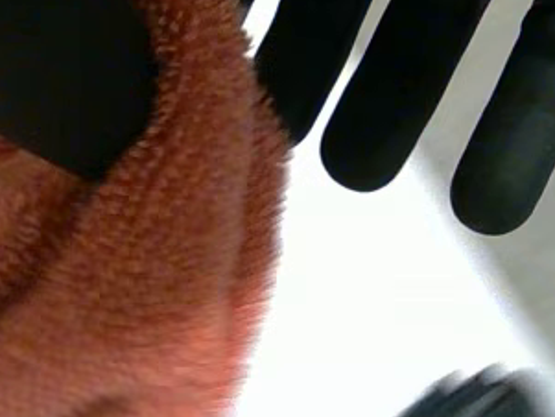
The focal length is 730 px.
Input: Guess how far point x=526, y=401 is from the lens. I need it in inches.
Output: It's 15.9 inches away.
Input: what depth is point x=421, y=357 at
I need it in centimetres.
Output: Looks like 49.2 centimetres.
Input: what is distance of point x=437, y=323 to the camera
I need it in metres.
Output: It's roughly 0.534 metres from the lens.
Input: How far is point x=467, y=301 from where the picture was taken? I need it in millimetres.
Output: It's about 593 millimetres away.
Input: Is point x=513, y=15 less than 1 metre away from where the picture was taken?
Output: Yes
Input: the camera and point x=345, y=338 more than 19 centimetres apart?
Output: Yes
